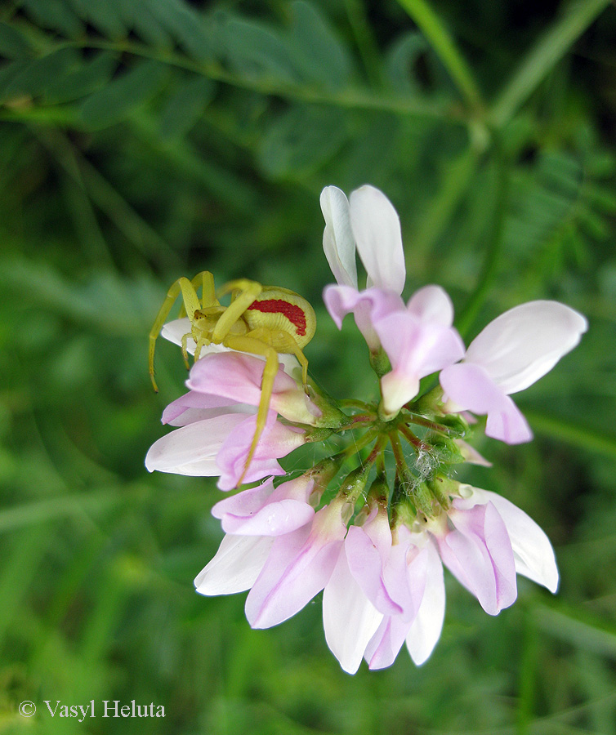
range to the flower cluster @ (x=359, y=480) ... 5.6 centimeters
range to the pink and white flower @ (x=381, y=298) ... 4.7 centimeters
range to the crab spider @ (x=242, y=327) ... 5.8 centimeters
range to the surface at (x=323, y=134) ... 7.8 centimeters
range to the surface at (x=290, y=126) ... 7.8 centimeters
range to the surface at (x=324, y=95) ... 7.7 centimeters
